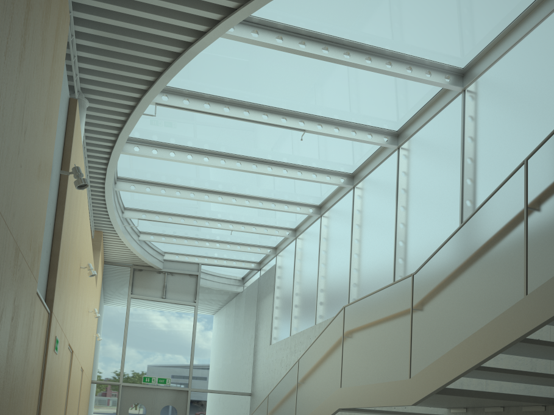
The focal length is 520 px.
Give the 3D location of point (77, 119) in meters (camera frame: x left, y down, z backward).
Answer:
(1.93, -0.80, -5.54)

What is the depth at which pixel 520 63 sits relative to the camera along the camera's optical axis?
679cm

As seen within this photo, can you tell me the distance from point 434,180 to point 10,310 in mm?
6440

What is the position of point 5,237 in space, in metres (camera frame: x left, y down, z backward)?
(1.34, 0.15, -2.67)

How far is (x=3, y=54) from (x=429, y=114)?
7.02m

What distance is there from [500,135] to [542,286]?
3.85 meters

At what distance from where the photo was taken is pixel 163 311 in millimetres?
15477

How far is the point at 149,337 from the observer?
15050 millimetres

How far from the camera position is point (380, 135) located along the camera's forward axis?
9320mm

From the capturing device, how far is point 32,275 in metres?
3.49

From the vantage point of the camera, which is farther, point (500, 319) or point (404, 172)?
point (404, 172)

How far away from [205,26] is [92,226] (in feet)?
23.4

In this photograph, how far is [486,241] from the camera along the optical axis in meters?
4.02

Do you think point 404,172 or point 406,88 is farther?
point 404,172

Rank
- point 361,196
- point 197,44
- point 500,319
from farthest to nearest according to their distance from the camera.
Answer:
point 361,196, point 197,44, point 500,319

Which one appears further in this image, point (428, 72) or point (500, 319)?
point (428, 72)

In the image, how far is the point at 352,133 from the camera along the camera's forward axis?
370 inches

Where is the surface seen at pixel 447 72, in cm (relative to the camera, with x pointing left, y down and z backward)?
(-232, -175, -784)

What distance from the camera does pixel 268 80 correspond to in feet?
26.5

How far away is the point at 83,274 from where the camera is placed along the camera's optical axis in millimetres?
7976

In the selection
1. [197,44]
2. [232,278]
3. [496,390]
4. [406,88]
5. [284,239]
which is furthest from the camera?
[232,278]

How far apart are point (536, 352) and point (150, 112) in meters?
6.88

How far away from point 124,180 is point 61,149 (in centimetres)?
623
